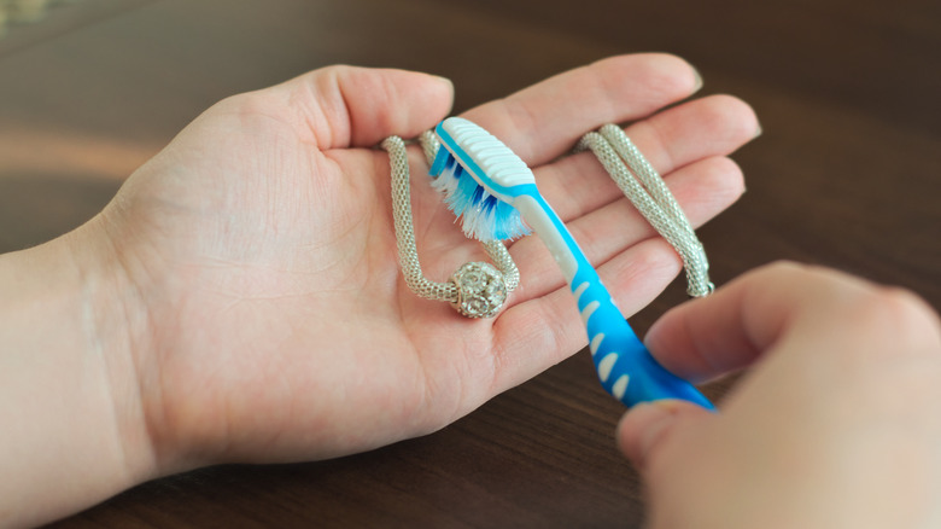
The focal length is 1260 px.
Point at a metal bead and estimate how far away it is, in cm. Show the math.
Position in the image: (479, 290)
Edge pixels: (474, 262), (484, 317)
Apparent size = √((484 - 474)² + (317 - 262)²) = 56 px
True size ≈ 1.5 cm
Depth = focal length · true size / apparent size = 1260 · 1.5 / 56 = 33.8 cm
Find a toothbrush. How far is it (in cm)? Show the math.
Position in the image: (504, 214)
Edge pixels: (439, 125), (705, 407)
Apparent size = √((705 - 439)² + (407 - 125)²) = 388 px
True size ≈ 10.6 cm
Depth = focal length · true size / apparent size = 1260 · 10.6 / 388 = 34.4 cm
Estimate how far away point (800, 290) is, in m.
0.259
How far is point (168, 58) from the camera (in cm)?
46.6
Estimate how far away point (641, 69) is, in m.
0.401
